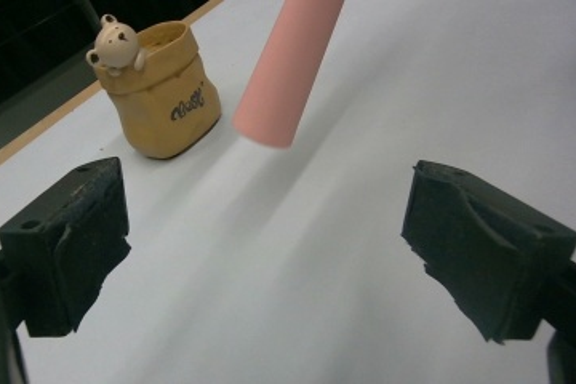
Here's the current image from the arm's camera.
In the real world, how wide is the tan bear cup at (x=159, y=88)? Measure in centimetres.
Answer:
7.3 cm
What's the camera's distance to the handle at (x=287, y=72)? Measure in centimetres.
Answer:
15.7 cm
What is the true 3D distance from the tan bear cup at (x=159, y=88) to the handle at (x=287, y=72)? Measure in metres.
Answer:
0.117 m
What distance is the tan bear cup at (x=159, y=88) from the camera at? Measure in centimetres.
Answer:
24.2 cm
